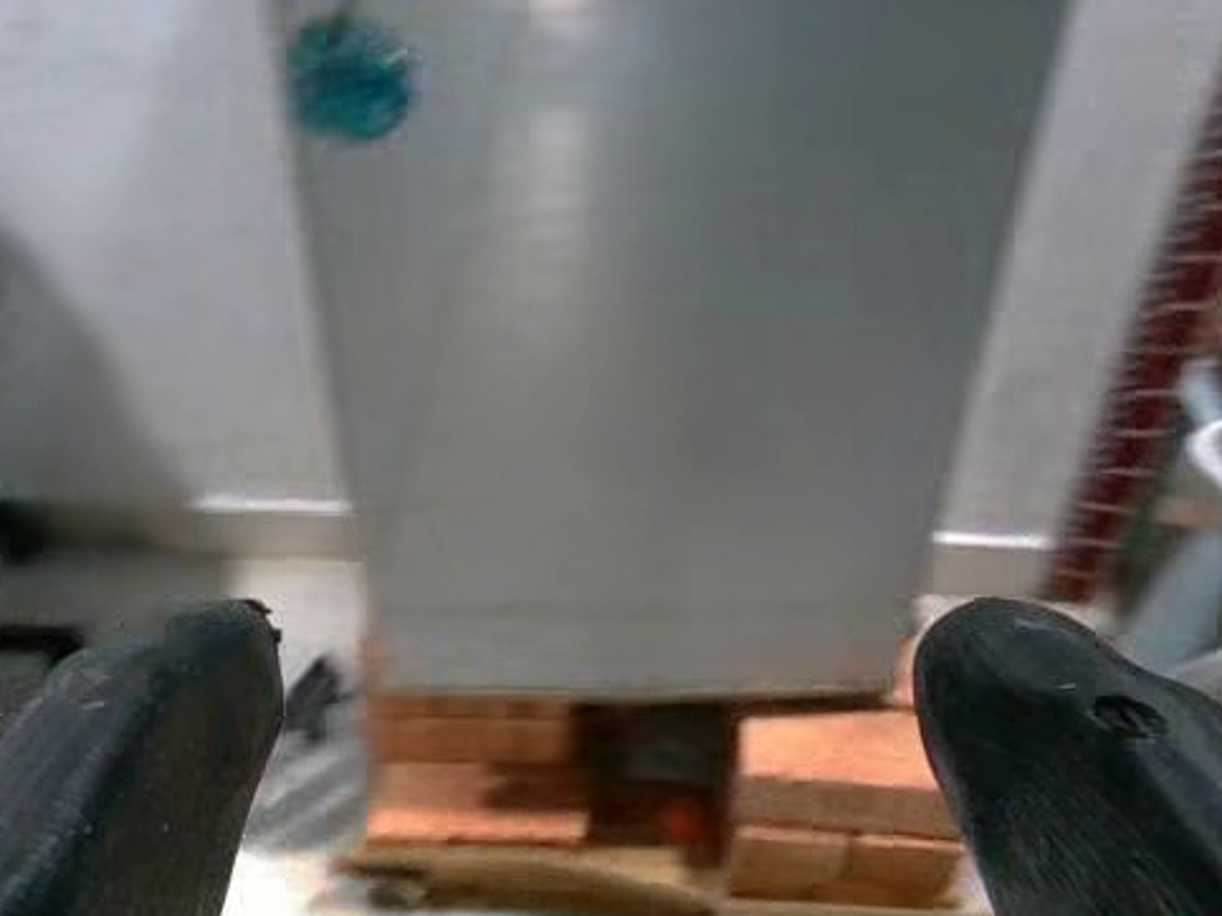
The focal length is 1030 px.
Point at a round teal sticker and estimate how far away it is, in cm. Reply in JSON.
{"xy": [350, 74], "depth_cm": 59.1}
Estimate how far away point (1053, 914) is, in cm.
7.9
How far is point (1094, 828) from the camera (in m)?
0.07
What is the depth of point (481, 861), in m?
0.94
